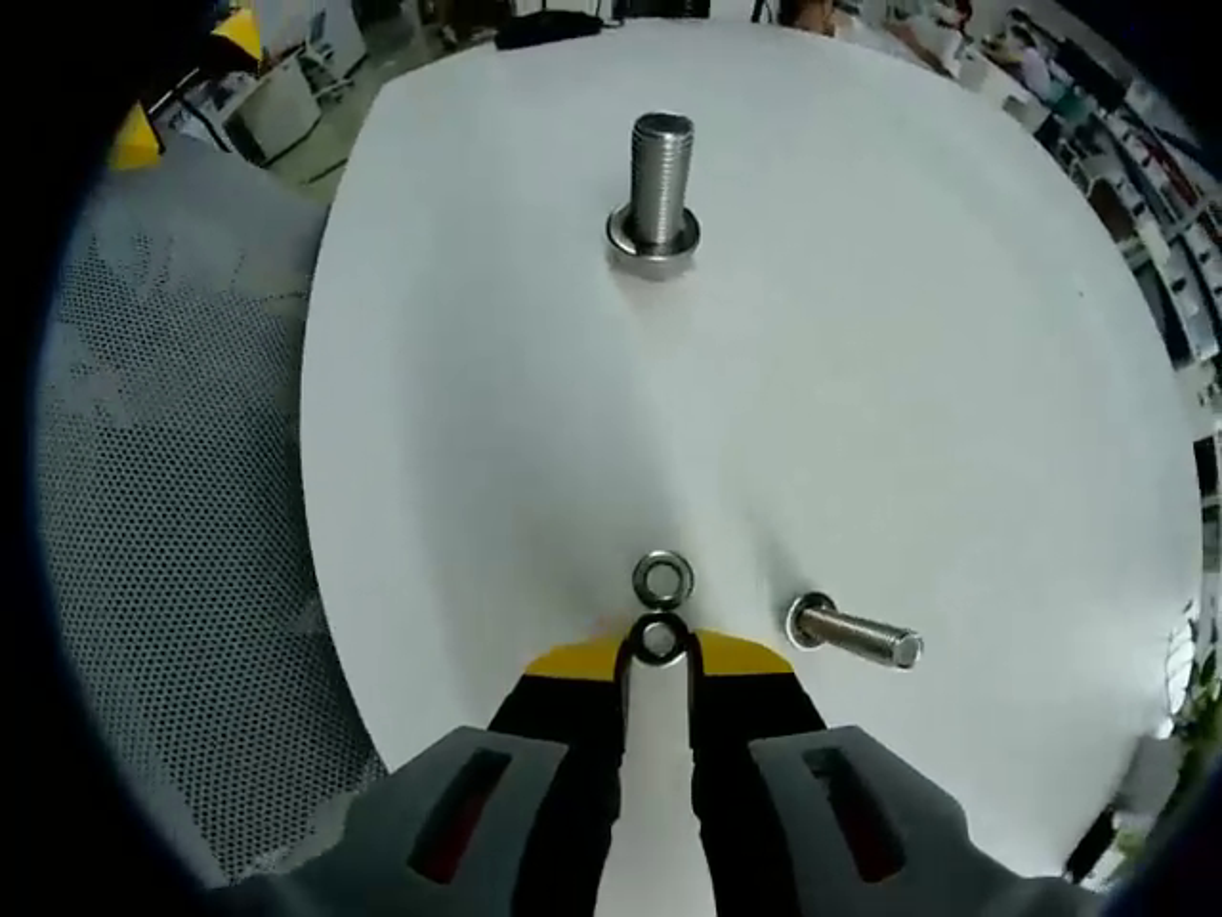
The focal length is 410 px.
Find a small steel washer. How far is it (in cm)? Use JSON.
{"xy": [659, 558], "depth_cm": 13.1}
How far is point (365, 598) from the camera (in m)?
0.12
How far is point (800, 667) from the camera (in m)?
0.12
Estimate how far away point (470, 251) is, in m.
0.16
